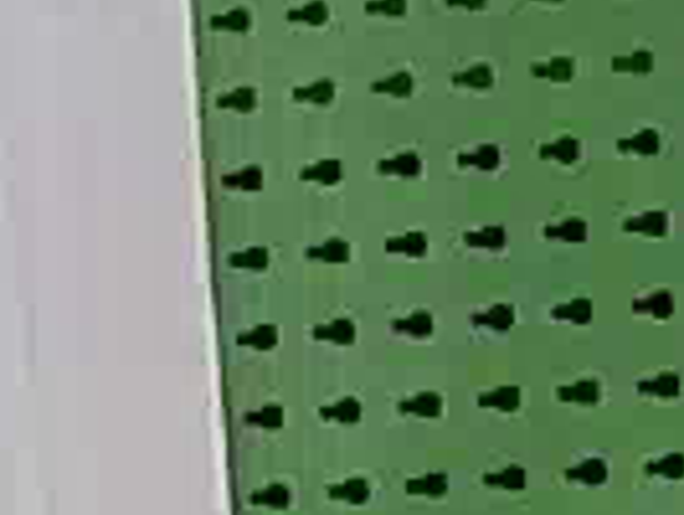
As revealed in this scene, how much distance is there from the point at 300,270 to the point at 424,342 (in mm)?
90

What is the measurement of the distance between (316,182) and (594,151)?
177 millimetres

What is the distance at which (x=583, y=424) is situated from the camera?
0.668 m

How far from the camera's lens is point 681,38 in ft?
2.192

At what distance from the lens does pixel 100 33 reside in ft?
2.417

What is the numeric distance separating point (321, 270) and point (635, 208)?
0.655 feet

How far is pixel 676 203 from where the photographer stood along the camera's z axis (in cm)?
66.2

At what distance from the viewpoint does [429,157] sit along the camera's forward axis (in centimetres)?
70.5

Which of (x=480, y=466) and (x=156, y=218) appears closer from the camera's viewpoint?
(x=480, y=466)

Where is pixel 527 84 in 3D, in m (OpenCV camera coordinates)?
(0.115, -0.107, 0.692)

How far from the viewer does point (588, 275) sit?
0.673 metres

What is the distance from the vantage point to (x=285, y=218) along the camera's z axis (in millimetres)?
727

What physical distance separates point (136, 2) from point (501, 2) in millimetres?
224

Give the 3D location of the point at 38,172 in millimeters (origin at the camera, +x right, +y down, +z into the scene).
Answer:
(-172, -49, 721)

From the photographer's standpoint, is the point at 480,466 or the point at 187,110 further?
the point at 187,110

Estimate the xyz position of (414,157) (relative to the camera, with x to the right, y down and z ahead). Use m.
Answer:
(0.047, -0.063, 0.715)

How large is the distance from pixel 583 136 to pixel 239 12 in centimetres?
23.4

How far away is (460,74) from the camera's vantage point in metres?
0.706

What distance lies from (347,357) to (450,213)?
11.1 centimetres

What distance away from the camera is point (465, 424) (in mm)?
688
